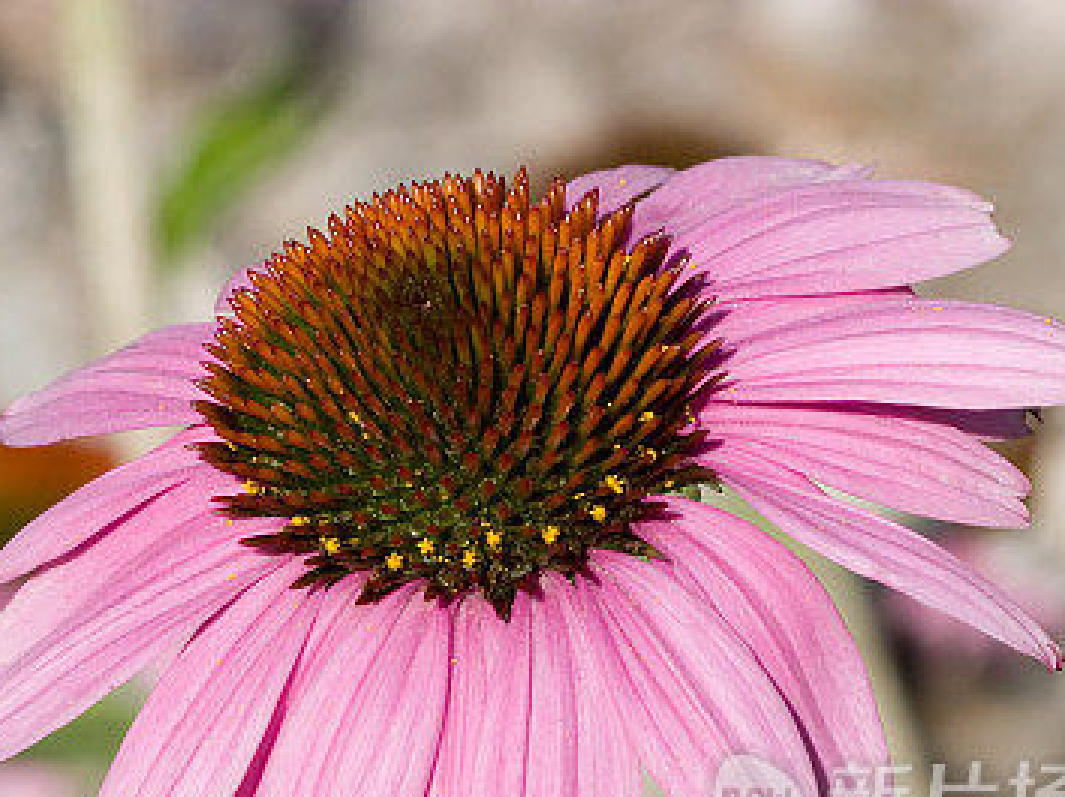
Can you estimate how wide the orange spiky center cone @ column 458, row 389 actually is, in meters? 0.035 m
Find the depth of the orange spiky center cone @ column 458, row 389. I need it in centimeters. 24.0 cm
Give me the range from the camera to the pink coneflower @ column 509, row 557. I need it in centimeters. 23.0 cm
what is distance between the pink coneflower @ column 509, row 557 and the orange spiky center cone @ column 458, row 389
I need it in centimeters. 1.6 cm
